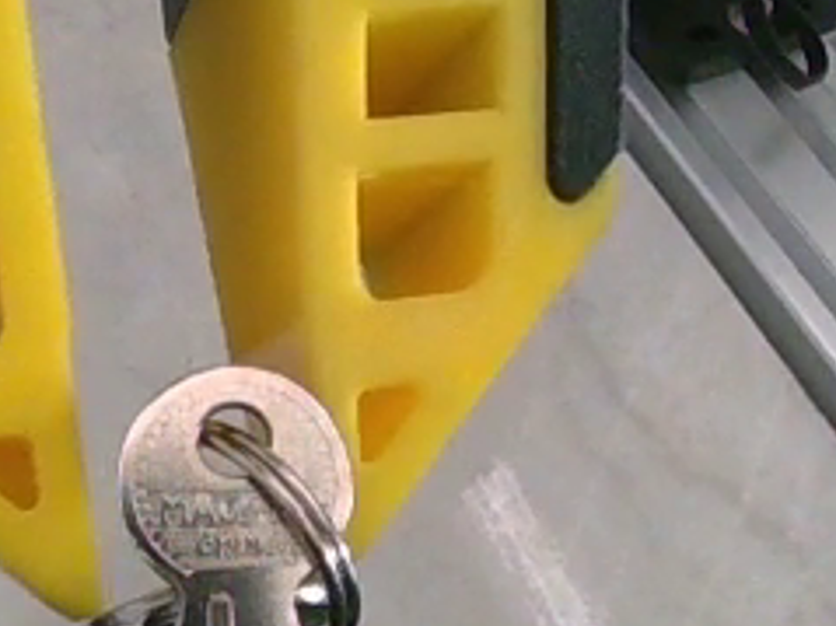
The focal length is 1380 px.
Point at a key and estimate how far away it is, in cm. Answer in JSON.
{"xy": [232, 459], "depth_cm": 9.6}
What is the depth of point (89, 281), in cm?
36.6
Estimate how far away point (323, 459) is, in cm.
9.8
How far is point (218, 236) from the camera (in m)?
0.128
